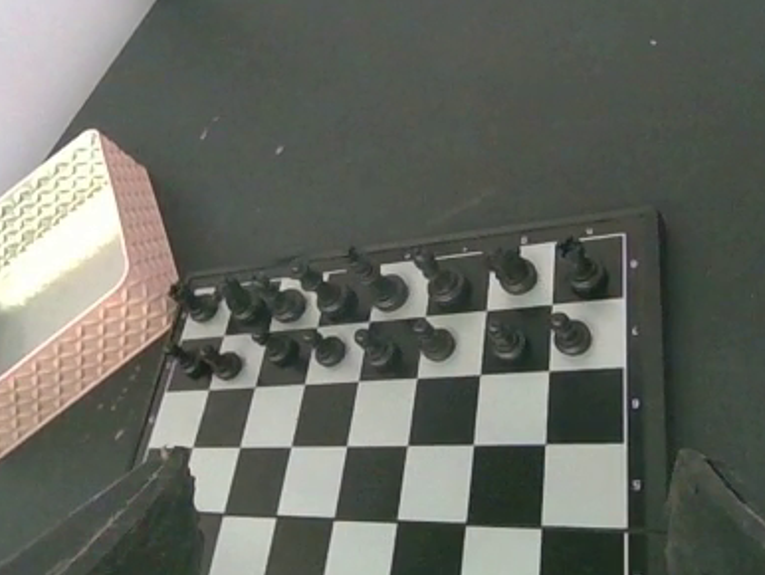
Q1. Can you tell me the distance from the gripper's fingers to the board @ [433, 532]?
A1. I'd put it at 0.24 m.

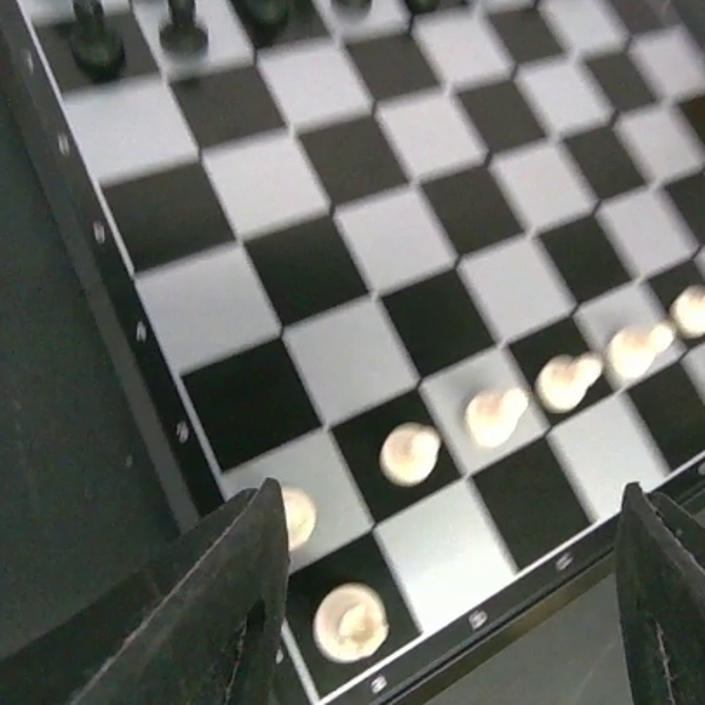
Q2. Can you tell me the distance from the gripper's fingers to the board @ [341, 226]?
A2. I'd put it at 0.14 m.

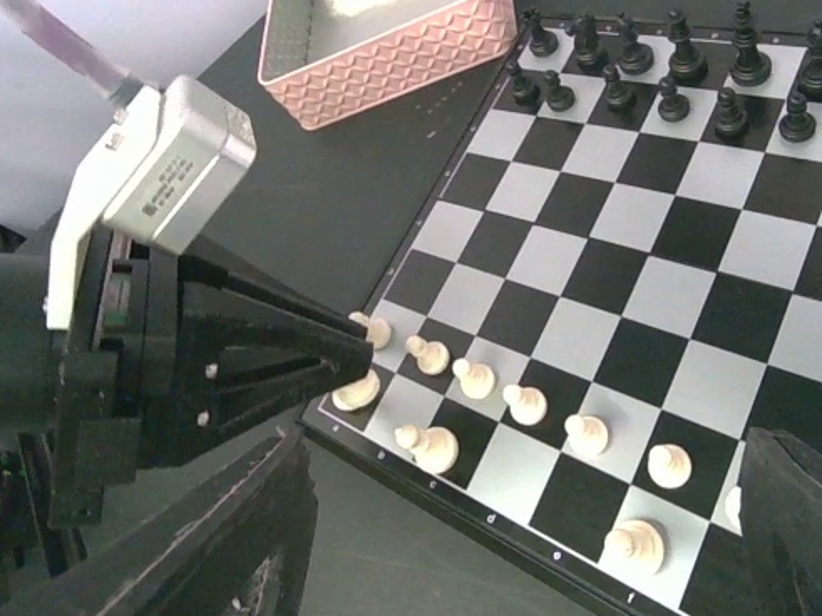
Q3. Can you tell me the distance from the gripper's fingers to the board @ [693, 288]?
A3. I'd put it at 0.20 m.

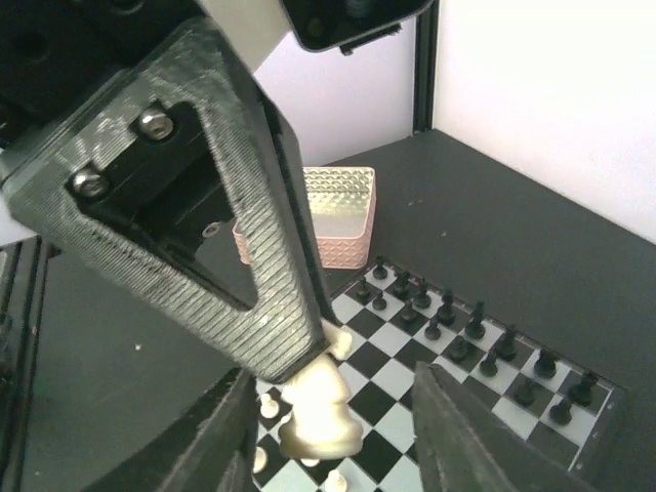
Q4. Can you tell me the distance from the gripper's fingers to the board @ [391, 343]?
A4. I'd put it at 0.31 m.

